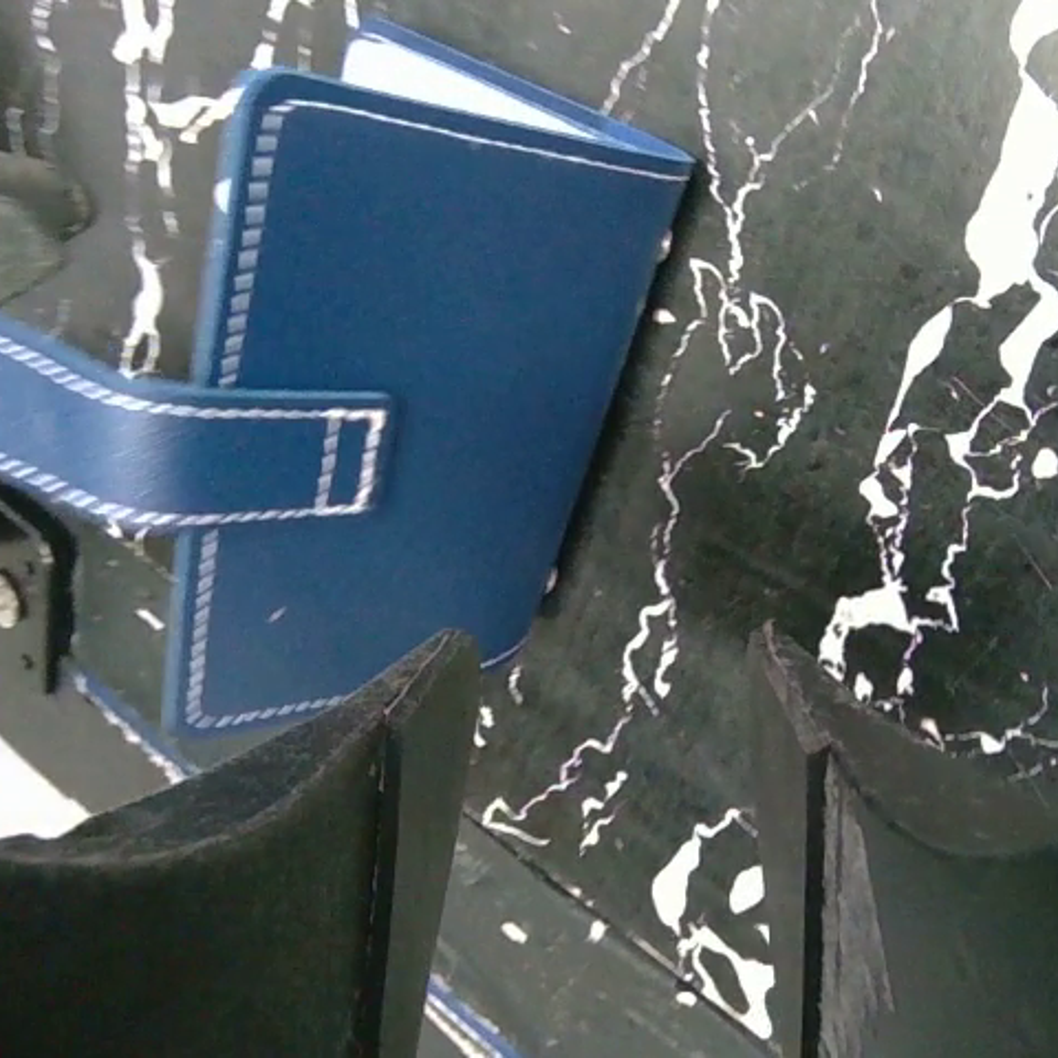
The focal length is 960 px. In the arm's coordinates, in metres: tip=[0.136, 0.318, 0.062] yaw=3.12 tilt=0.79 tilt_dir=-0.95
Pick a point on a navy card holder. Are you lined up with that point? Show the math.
Navy card holder: pixel (360, 461)
Where the gripper would land if lowered straight down: (733, 575)
Error right in the picture ~ -0.033 m
Error up in the picture ~ 0.029 m
Picture right, in the arm's axes = (cos(yaw), sin(yaw)) = (cos(3.12), sin(3.12)) = (-1.000, 0.022)
Picture up, in the arm's axes = (-sin(yaw), cos(yaw)) = (-0.022, -1.000)
Move = error right * picture right + error up * picture up = -0.033 * (-1.000, 0.022) + 0.029 * (-0.022, -1.000) = (0.032, -0.030) m
Target = tip + move = (0.136, 0.318) + (0.032, -0.030) = (0.168, 0.288) m
Length of the move = sqrt(0.032**2 + (-0.030)**2) = 0.044 m
Lined up (within 0.02 m)? 0.044 >= 0.02, so no
